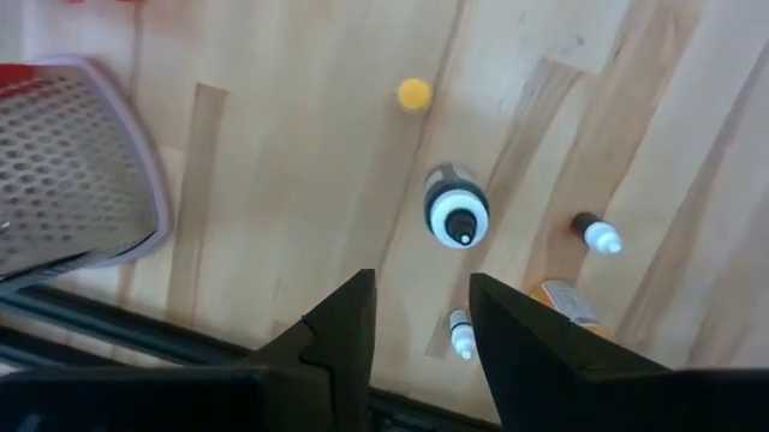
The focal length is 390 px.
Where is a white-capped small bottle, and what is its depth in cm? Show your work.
Pixel: (598, 233)
Edges: (587, 244), (609, 223)
Apparent span = √((609 - 587)² + (244 - 223)²) = 30 px
Physical span ≈ 1.8 cm
Depth = focal length · physical span / apparent span = 390 · 1.8 / 30 = 23.4 cm
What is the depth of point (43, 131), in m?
0.23
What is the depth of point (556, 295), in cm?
26.5
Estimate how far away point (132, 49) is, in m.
0.27
